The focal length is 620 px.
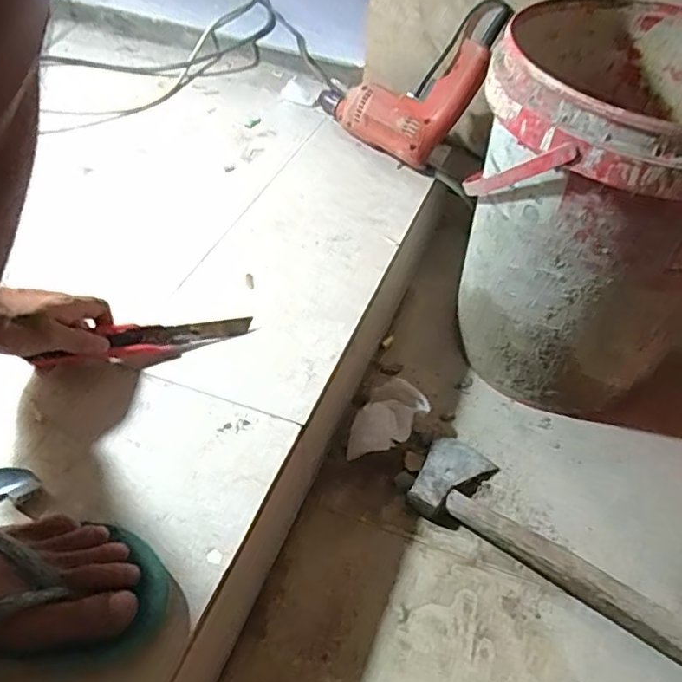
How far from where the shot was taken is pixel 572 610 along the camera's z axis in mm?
579

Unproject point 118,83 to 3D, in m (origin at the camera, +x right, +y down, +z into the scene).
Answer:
(-0.338, -0.391, 0.997)

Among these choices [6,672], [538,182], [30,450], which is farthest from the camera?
[538,182]

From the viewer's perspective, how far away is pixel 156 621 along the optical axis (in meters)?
0.42

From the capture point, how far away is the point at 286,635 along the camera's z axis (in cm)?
54.4

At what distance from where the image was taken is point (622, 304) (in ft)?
2.07

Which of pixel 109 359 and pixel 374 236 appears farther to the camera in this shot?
pixel 374 236

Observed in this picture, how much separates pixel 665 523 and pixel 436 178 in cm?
53.4

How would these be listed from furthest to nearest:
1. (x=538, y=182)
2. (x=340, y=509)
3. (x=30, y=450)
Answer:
(x=340, y=509) > (x=538, y=182) > (x=30, y=450)

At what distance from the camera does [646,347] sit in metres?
0.69

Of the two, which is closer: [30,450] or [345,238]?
[30,450]

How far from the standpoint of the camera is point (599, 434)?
733mm

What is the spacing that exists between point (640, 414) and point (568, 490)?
0.33 metres

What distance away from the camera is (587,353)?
0.68 m

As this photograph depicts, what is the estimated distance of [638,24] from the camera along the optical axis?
2.446 ft

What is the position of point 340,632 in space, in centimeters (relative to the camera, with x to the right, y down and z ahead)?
(-0.1, 26.7, 55.0)

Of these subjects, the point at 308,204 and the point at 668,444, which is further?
the point at 308,204

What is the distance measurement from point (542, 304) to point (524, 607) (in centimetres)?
30.9

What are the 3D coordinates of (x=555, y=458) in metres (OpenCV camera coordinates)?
(0.252, 0.138, 0.704)

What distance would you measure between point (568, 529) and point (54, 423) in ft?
1.70

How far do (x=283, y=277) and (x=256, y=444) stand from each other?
230 millimetres

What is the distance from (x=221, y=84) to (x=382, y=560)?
31.58 inches

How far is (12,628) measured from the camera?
1.304 feet
